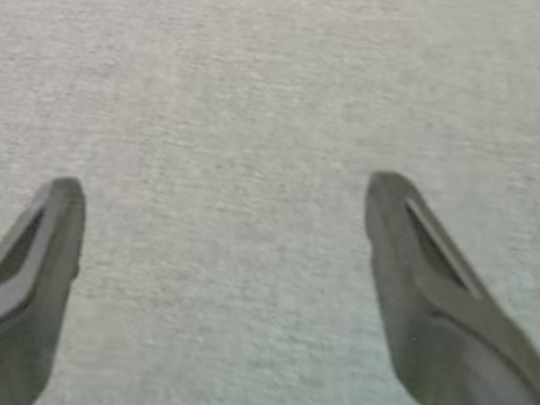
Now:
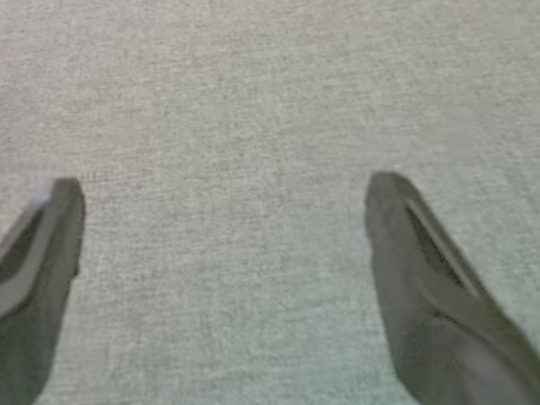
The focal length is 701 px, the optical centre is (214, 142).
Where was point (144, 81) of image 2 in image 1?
[434, 159]
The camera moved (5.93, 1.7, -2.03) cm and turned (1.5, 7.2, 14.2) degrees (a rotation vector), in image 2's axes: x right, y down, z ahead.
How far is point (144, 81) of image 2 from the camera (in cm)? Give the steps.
In image 1: (434, 159)
Lens distortion: small
Corrected for the turn = (434, 159) rotated by (-1.5, -7.2, -14.2) degrees = (341, 134)
Disparity in x = 341 - 144 = 197 px
Pixels from centre = 341 - 214 = 127 px
Depth = (focal length × move right - pixels from centre × move ahead) / disparity = (701 × 5.93 - 127 × (-2.03)) / 197 = (4156.93 - (-257.81)) / 197 = 4414.74 / 197 = 22.4 cm
